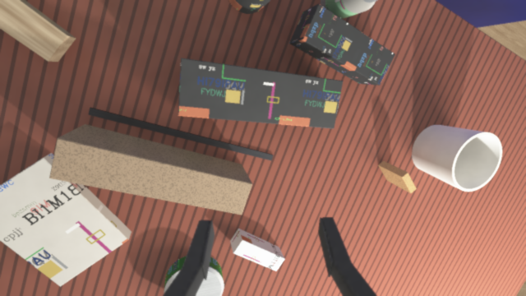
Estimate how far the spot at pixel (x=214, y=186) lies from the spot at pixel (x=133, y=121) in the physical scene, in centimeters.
13.3 centimeters

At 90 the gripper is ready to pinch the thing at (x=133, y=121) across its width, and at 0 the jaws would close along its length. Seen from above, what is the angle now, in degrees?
20°

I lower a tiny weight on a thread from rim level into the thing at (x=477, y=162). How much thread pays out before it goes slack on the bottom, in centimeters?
7.8 centimeters

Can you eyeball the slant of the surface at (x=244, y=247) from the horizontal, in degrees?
0°

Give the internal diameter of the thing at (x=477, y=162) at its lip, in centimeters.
8.5 centimeters

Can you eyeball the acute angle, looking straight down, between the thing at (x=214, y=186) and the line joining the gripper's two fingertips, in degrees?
21°

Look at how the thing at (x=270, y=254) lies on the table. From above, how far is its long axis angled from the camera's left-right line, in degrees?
35°

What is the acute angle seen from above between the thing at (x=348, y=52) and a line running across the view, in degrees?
25°

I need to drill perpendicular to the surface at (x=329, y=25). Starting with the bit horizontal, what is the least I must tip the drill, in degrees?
90°

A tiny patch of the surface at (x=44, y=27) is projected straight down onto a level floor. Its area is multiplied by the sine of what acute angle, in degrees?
90°

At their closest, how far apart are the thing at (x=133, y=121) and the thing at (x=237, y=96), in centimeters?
2.8 centimeters

